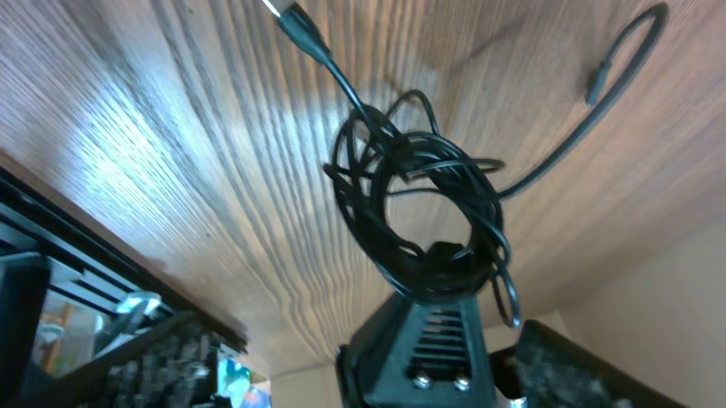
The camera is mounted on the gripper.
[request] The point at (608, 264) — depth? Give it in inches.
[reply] approx. 25.6 in
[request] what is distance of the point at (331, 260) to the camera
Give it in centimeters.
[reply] approx. 38.4 cm
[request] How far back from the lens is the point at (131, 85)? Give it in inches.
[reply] approx. 6.7 in
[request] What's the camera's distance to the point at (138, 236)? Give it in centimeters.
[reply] approx. 27.5 cm
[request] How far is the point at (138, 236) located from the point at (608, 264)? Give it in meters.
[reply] approx. 0.717 m
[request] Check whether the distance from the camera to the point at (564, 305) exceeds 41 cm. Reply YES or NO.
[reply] YES
